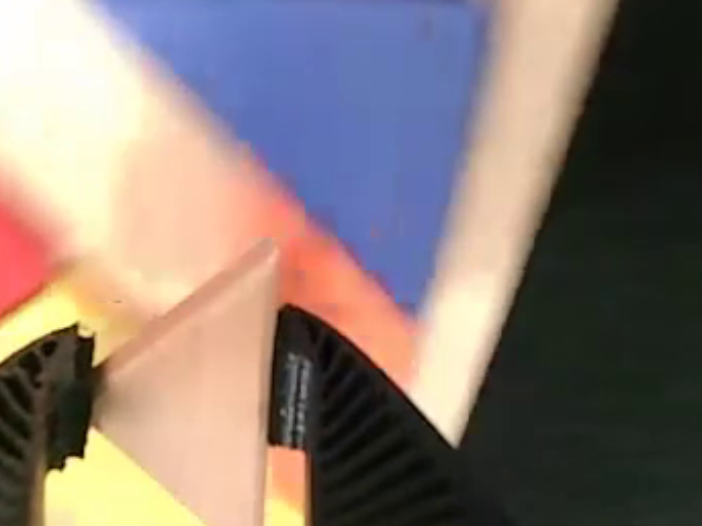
Find the real distance, not the image one, between the blue triangle at [340, 84] and the pale triangle at [199, 424]. -> 4.8 cm
How far apart are the spot at [267, 226] and the spot at [381, 465] in real space, point to point? -> 4.1 cm
How far into the scene is the blue triangle at [340, 84], counting from the camera? -> 11.8 cm
i need the depth for the spot at [557, 203] -> 13.6 cm
What distance is the pale triangle at [199, 424] from the camera at? -> 12.0 cm
How far into the scene is the spot at [267, 226], counting from the camera? -> 13.0 cm
How far away from the viewer does the spot at [432, 99] sit? -> 12.1 cm
How much farther from the camera is the spot at [527, 316] than the spot at [381, 465]? -> 4.6 cm
